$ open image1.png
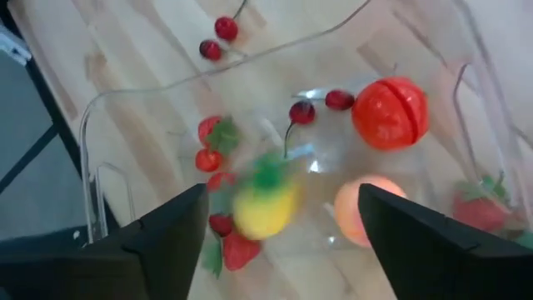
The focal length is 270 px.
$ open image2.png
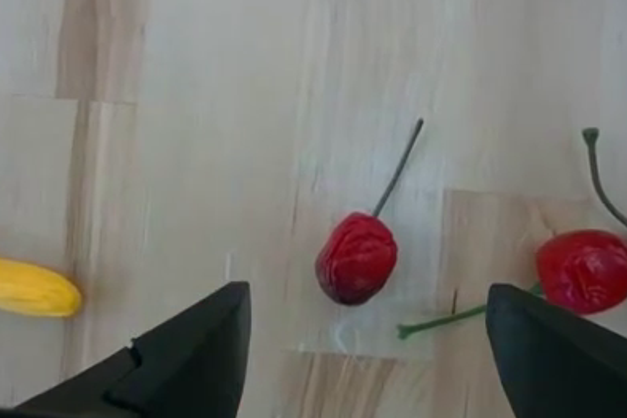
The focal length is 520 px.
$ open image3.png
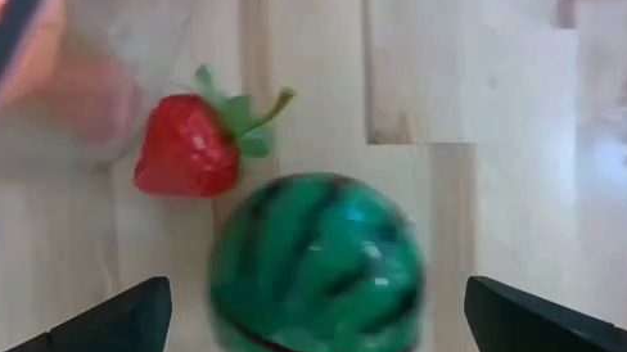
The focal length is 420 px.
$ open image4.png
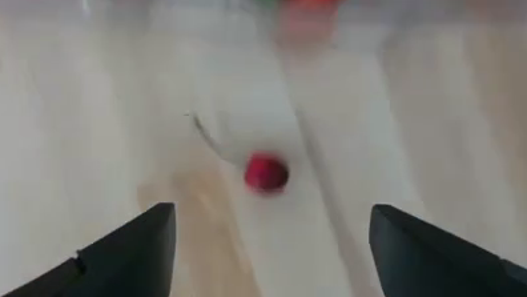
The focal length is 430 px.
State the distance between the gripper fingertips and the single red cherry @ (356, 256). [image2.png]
0.021 m, roughly.
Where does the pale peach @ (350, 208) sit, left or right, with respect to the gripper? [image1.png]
For the pale peach @ (350, 208), it's right.
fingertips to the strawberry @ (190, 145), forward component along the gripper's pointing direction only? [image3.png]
About 0.020 m along the axis.
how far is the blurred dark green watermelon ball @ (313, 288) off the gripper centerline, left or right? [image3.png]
I'd say 0.005 m left.
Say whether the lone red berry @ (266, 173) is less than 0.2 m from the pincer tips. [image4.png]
Yes
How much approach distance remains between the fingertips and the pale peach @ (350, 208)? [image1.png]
Looks like 0.072 m.
